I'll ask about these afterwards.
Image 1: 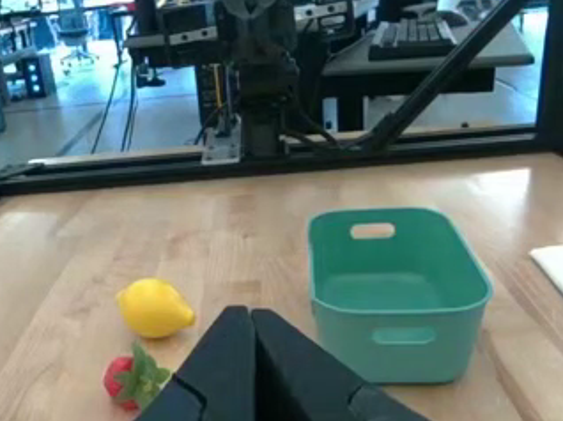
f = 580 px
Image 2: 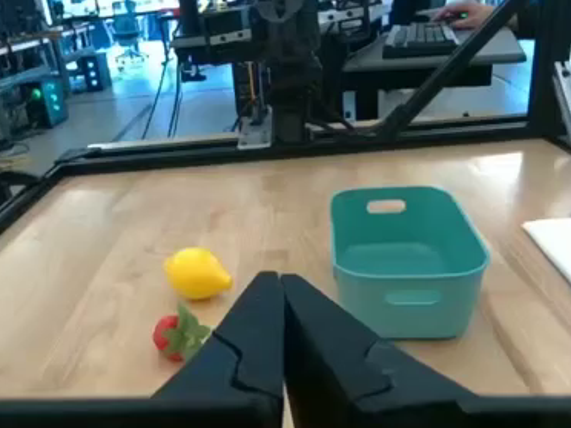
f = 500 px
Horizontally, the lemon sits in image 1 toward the left.
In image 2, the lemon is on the left.
